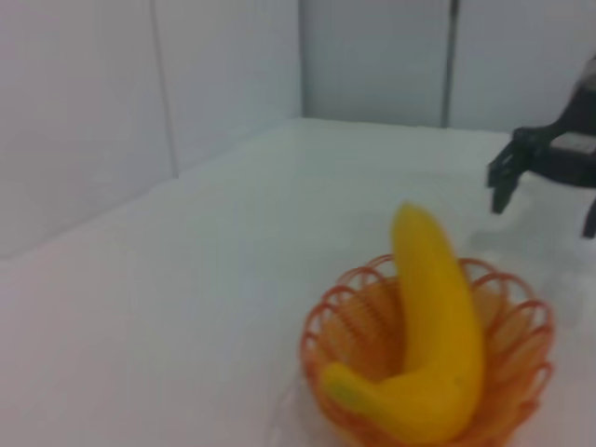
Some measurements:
Q: Now find how far the spot at pixel (521, 305) is from the basket at (521, 345). Use centimeters. Just the number.
A: 2.8
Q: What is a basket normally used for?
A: A basket is normally used for holding or carrying things, such as fruit.
Q: Quick one: depth of the spot at pixel (42, 394) in centimeters? Just the number.
A: 35.0
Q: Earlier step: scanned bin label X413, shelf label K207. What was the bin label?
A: X413
Q: am i right that the basket at (521, 345) is further from camera than the spot at pixel (397, 140)
Yes or no?
A: No.
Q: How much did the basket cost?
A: The photo can't show what the basket cost.
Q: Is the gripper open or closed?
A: I can't tell, because the gripper's jaws aren't clearly visible in the photo.
